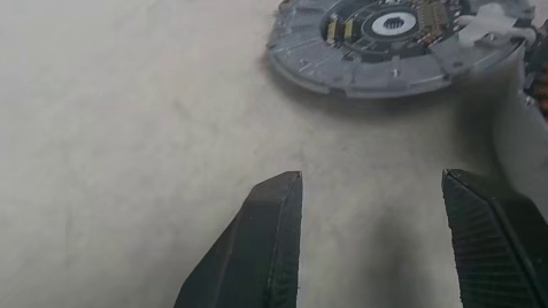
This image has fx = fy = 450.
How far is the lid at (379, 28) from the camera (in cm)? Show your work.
Physical span ≈ 8.1 cm
Edges: (268, 44), (532, 8)
Apparent span = √((532 - 268)² + (44 - 8)²) = 266 px
Distance from the camera = focal length · physical span / apparent span = 450 · 8.1 / 266 = 13.7 cm
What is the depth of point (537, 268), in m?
0.066
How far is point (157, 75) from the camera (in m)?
0.153
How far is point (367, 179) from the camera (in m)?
0.121
